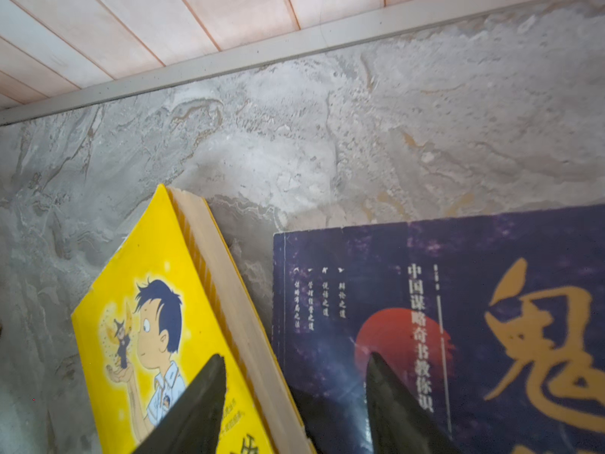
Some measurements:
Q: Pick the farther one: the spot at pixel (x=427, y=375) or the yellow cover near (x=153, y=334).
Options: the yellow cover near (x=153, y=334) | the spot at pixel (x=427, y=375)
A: the yellow cover near (x=153, y=334)
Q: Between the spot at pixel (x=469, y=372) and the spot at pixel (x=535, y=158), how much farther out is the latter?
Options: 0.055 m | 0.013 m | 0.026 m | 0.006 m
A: 0.026 m
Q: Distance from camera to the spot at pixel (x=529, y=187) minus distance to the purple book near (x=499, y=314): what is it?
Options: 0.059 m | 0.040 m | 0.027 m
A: 0.027 m
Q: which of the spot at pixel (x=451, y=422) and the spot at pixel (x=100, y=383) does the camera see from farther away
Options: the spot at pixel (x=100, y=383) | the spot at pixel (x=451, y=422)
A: the spot at pixel (x=100, y=383)
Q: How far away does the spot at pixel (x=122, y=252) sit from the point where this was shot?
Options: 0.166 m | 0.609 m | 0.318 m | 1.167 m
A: 0.166 m
